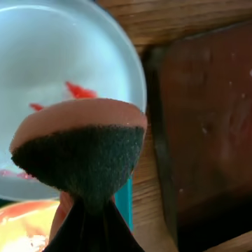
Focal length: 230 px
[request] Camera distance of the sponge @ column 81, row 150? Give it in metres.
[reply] 0.078 m from the camera.
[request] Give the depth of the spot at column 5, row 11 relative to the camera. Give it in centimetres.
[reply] Maybe 16.5 cm.
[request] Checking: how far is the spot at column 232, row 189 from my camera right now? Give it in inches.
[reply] The depth is 13.5 in.
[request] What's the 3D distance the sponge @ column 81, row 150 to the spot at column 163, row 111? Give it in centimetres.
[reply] Roughly 18.7 cm.
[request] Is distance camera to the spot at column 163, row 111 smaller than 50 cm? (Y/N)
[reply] Y
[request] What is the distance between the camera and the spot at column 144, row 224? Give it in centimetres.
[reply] The spot at column 144, row 224 sits about 31.2 cm away.
